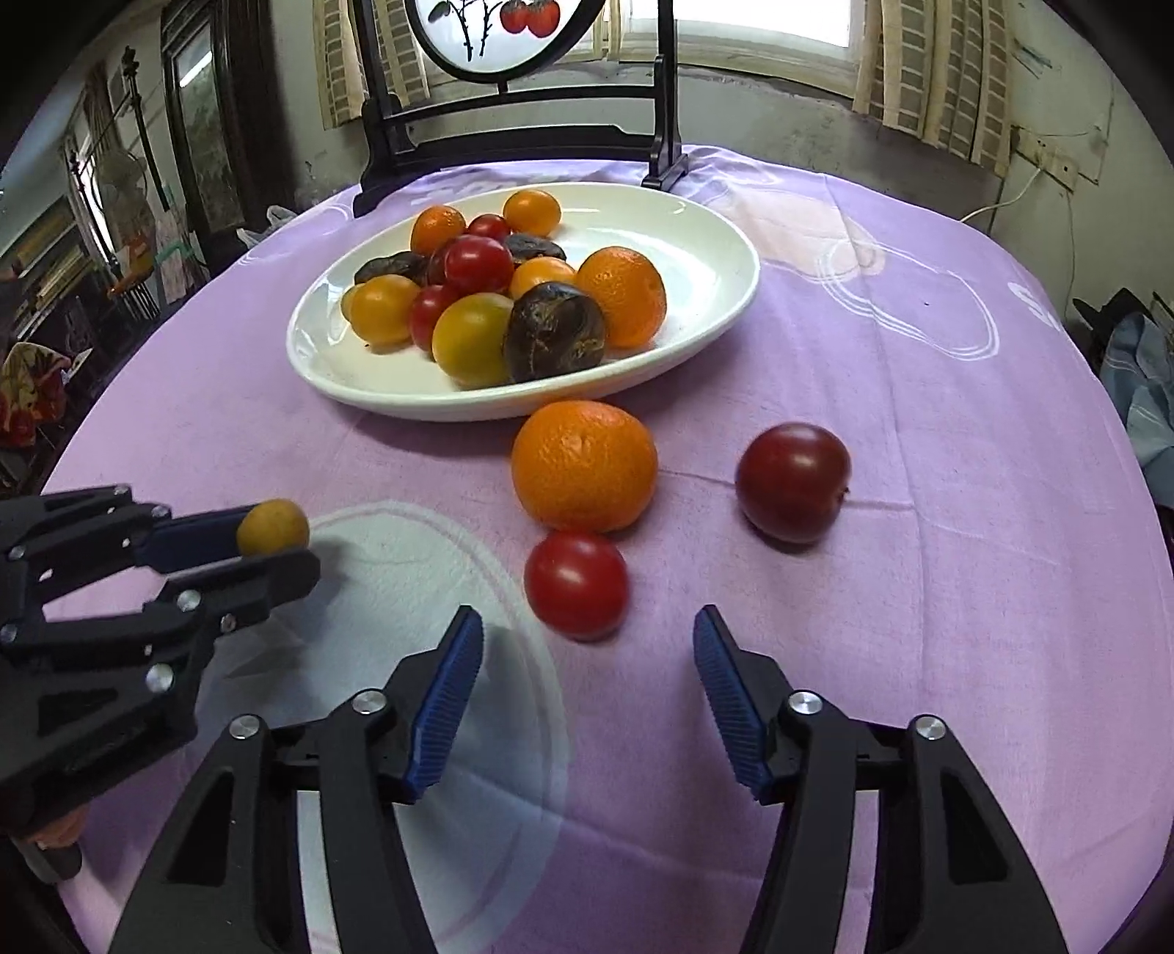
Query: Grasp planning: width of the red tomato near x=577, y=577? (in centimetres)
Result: Maybe 2.8 cm.
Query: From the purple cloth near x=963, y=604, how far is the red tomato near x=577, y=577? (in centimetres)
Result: They're about 14.2 cm apart.
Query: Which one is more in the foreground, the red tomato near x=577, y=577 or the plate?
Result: The red tomato is nearer the lens.
